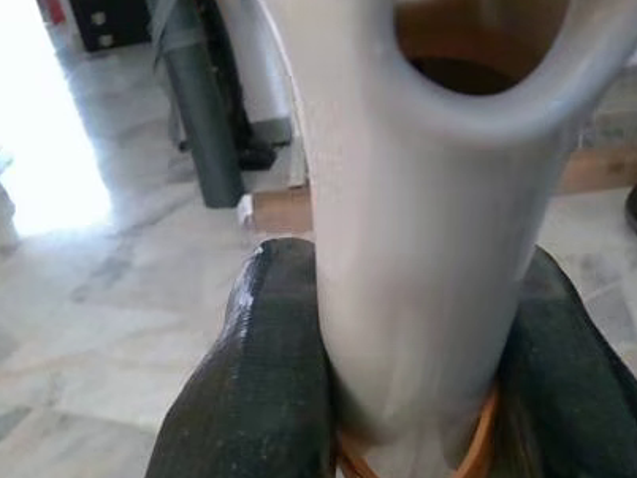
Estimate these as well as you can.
- The point at (19, 421) from the point at (477, 336), distance? Give it in centimetres.
- Close to 133.2 centimetres.
- Could you estimate how far the point at (37, 407) is from the camera? Give it in centimetres.
- Close to 124.8 centimetres.
- Does the gap between the lens and the point at (477, 336) exceed 10 centimetres? Answer yes or no.
- No
- The point at (479, 417) closer than 3.1 centimetres to the lens? Answer yes or no.
- No
- Compute the depth of the point at (433, 379) in camera coordinates. Give it in centimetres.
- Around 6.5 centimetres.
- Give me the range from the camera to the point at (19, 421). Give it in centimetres.
- About 122.3 centimetres.
